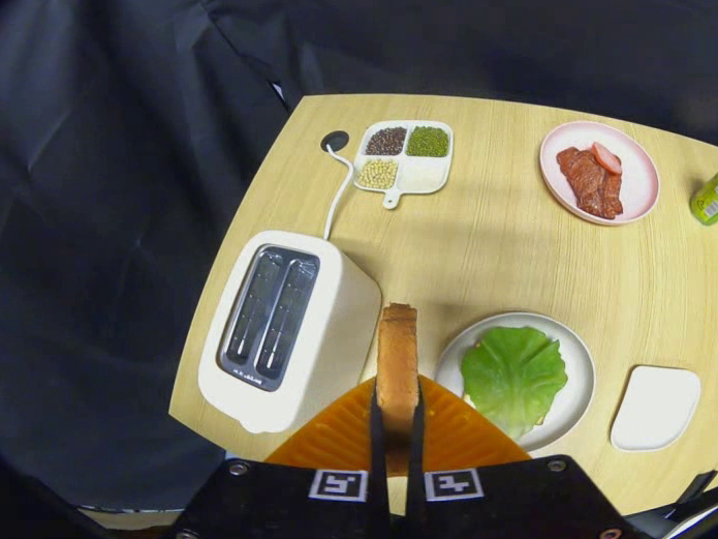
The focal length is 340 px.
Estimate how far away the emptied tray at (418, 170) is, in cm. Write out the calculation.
Real span ≈ 15.9 cm
Edges: (353, 164), (450, 164)
Span in the image = 450 − 353 = 97 px
Distance from the camera = focal length × real span ÷ span in the image = 340 × 15.9 ÷ 97 = 55.7 cm
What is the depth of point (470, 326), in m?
0.407
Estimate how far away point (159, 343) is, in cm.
74.1
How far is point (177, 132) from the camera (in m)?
0.726
